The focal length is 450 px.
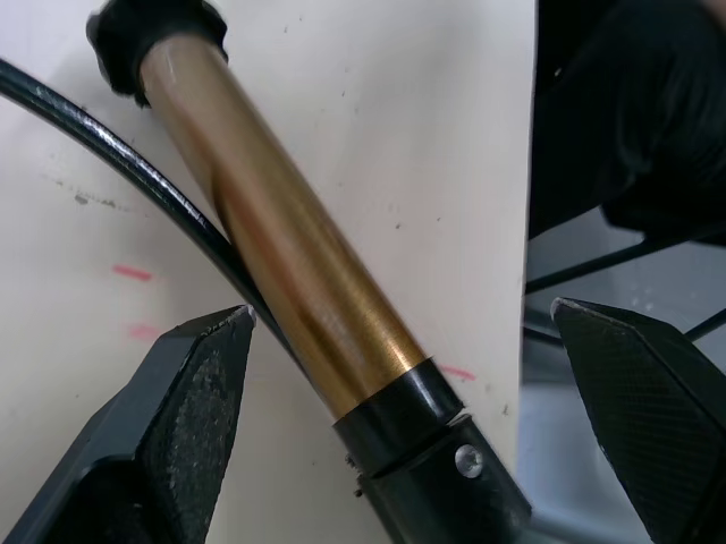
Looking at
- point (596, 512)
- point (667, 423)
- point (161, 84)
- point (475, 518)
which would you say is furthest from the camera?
point (596, 512)

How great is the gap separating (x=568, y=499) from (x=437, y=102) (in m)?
0.223

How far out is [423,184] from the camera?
18.1 cm

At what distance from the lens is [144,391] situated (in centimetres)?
6.3

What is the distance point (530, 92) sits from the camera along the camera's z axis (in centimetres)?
22.7

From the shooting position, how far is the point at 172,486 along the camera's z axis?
6.1 cm

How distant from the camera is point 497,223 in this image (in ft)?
0.601

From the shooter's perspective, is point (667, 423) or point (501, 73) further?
point (501, 73)

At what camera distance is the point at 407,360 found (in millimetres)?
105

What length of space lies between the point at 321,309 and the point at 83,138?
0.070 meters

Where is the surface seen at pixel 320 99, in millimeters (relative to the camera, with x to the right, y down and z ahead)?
(-18, -70, 186)

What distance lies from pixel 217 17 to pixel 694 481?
0.164 meters

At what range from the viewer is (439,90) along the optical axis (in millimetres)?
208

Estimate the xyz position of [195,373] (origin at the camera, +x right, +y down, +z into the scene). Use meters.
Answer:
(-0.026, 0.016, 0.069)

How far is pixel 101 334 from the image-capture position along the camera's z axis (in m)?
0.123

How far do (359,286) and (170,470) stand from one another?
0.202ft

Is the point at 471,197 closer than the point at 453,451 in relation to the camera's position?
No

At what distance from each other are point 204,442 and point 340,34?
0.191 meters

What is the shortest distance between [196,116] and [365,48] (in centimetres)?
11.1

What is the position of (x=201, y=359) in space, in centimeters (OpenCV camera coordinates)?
(-2.6, 1.5, 7.2)

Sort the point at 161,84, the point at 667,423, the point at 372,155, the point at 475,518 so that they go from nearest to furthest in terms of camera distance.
1. the point at 667,423
2. the point at 475,518
3. the point at 161,84
4. the point at 372,155

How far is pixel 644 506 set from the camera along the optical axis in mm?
72
